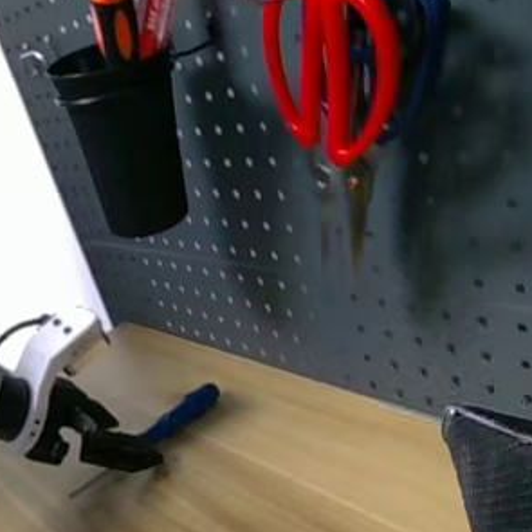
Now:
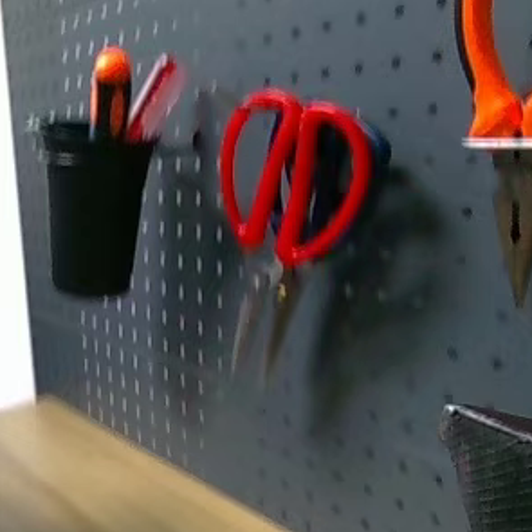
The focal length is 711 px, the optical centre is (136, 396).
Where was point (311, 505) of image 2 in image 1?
[427, 380]
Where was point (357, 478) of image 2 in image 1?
[473, 347]
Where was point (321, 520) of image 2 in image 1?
[442, 392]
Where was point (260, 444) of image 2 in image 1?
[359, 330]
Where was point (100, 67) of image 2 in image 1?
out of view
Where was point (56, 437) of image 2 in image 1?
[146, 362]
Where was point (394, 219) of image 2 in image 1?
[462, 71]
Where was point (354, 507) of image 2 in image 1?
[475, 375]
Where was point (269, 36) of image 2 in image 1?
out of view
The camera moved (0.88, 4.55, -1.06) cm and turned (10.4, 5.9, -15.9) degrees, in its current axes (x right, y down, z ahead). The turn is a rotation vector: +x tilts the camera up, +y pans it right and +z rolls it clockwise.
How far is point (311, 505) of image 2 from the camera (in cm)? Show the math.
In image 1: (427, 380)
Lens distortion: small
With the camera's turn undone = (427, 380) rotated by (-10.4, -5.9, 15.9) degrees = (326, 577)
Parallax in y = 577 - 505 = 72 px
Pixels from centre = 577 - 396 = 181 px
Depth = (focal length * move down - pixels from centre * move ahead) / parallax = (711 * 4.55 - 181 * (-1.06)) / 72 = (3235.05 - (-191.86)) / 72 = 3426.91 / 72 = 47.6 cm
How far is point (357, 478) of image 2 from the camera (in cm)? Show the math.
In image 1: (473, 347)
Lens distortion: small
With the camera's turn undone = (473, 347) rotated by (-10.4, -5.9, 15.9) degrees = (375, 556)
Parallax in y = 556 - 478 = 78 px
Pixels from centre = 556 - 396 = 160 px
Depth = (focal length * move down - pixels from centre * move ahead) / parallax = (711 * 4.55 - 160 * (-1.06)) / 78 = (3235.05 - (-169.6)) / 78 = 3404.65 / 78 = 43.6 cm
